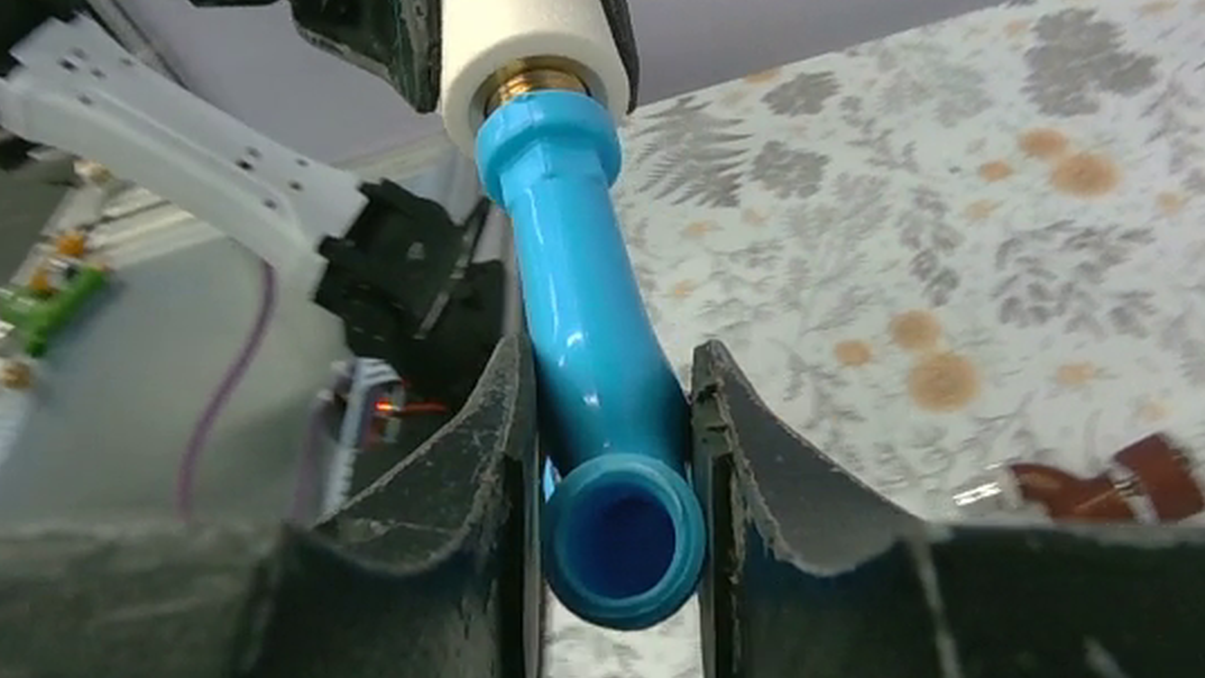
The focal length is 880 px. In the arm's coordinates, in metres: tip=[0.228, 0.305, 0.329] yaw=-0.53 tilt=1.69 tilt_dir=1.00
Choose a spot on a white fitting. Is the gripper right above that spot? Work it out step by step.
White fitting: at (517, 1)
Spot straight below the gripper: (623, 360)
Offset right in the picture ≈ -0.009 m
Offset up in the picture ≈ 0.059 m
Picture right, in the arm's axes = (cos(yaw), sin(yaw)) = (cos(-0.53), sin(-0.53)) = (0.863, -0.506)
Picture up, in the arm's axes = (-sin(yaw), cos(yaw)) = (0.506, 0.863)
Move = offset right × picture right + offset up × picture up = -0.009 × (0.863, -0.506) + 0.059 × (0.506, 0.863) = (0.022, 0.055) m
Target = tip + move = (0.228, 0.305) + (0.022, 0.055) = (0.250, 0.360) m
Distance to move = √(0.022² + 0.055²) = 0.059 m
Lined up (within 0.02 m)? 0.059 ≥ 0.02, so no
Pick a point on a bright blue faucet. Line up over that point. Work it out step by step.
Bright blue faucet: at (622, 533)
Spot straight below the gripper: (623, 360)
Offset right in the picture ≈ 0.004 m
Offset up in the picture ≈ -0.041 m
Picture right, in the arm's axes = (cos(yaw), sin(yaw)) = (cos(-0.53), sin(-0.53)) = (0.863, -0.506)
Picture up, in the arm's axes = (-sin(yaw), cos(yaw)) = (0.506, 0.863)
Move = offset right × picture right + offset up × picture up = 0.004 × (0.863, -0.506) + (-0.041) × (0.506, 0.863) = (-0.017, -0.037) m
Target = tip + move = (0.228, 0.305) + (-0.017, -0.037) = (0.211, 0.268) m
Distance to move = √((-0.017)² + (-0.037)²) = 0.041 m
Lined up to begin with (within 0.02 m)? 0.041 ≥ 0.02, so no
